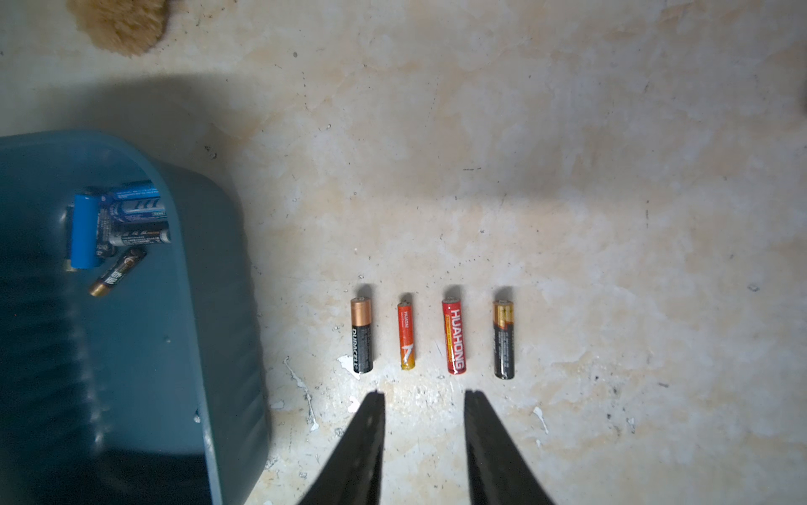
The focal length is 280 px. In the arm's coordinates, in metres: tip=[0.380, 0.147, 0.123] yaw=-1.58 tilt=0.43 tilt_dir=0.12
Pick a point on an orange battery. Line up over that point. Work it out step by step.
Orange battery: at (404, 307)
Where the gripper would land: (426, 318)
Error right in the picture ≈ -0.015 m
Error up in the picture ≈ 0.009 m
Picture right, in the arm's axes = (cos(yaw), sin(yaw)) = (cos(-1.58), sin(-1.58)) = (-0.009, -1.000)
Picture up, in the arm's axes = (-sin(yaw), cos(yaw)) = (1.000, -0.009)
Move = error right * picture right + error up * picture up = -0.015 * (-0.009, -1.000) + 0.009 * (1.000, -0.009) = (0.009, 0.015) m
Goal = tip + move = (0.380, 0.147) + (0.009, 0.015) = (0.389, 0.162) m
Length of the move = sqrt(0.009^2 + 0.015^2) = 0.017 m
Lined up already (within 0.02 m)? 0.017 < 0.02, so yes
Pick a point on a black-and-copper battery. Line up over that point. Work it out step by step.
Black-and-copper battery: at (359, 304)
Where the gripper would land: (426, 318)
Error right in the picture ≈ -0.045 m
Error up in the picture ≈ 0.012 m
Picture right, in the arm's axes = (cos(yaw), sin(yaw)) = (cos(-1.58), sin(-1.58)) = (-0.009, -1.000)
Picture up, in the arm's axes = (-sin(yaw), cos(yaw)) = (1.000, -0.009)
Move = error right * picture right + error up * picture up = -0.045 * (-0.009, -1.000) + 0.012 * (1.000, -0.009) = (0.012, 0.045) m
Goal = tip + move = (0.380, 0.147) + (0.012, 0.045) = (0.392, 0.192) m
Length of the move = sqrt(0.012^2 + 0.045^2) = 0.047 m
Lined up already (within 0.02 m)? 0.047 >= 0.02, so no
